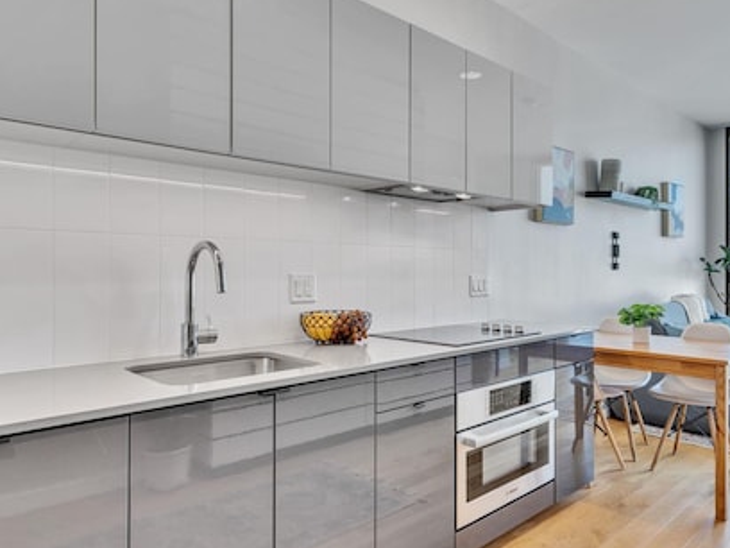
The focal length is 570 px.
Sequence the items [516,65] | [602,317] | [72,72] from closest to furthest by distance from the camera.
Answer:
1. [72,72]
2. [516,65]
3. [602,317]

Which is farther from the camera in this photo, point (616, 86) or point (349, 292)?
point (616, 86)

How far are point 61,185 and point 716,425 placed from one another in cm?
280

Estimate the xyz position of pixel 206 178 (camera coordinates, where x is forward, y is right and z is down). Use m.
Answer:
(2.03, -0.53, -0.33)

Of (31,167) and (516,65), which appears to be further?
(516,65)

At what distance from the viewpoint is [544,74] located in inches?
140

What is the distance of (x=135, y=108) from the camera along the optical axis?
1.56 metres

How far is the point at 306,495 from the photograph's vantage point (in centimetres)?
161

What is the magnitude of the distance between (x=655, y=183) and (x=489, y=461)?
3691 mm

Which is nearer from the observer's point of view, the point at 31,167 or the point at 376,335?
the point at 31,167

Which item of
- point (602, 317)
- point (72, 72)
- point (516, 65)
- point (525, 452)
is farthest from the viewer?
point (602, 317)

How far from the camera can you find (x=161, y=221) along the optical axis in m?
1.93

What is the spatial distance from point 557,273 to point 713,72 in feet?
6.99

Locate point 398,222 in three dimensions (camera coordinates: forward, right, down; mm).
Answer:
(2650, 162, -237)

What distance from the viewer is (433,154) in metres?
2.32

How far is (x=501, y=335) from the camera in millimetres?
2342

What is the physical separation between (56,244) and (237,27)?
815 millimetres

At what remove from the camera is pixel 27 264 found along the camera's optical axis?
1.69m

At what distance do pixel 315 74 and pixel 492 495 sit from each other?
1695 mm

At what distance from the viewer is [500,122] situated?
2.62 metres

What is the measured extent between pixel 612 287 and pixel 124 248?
11.7 feet

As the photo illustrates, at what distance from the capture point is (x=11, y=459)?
1.18m

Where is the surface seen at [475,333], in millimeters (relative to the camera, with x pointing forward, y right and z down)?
(2447, 485, 261)
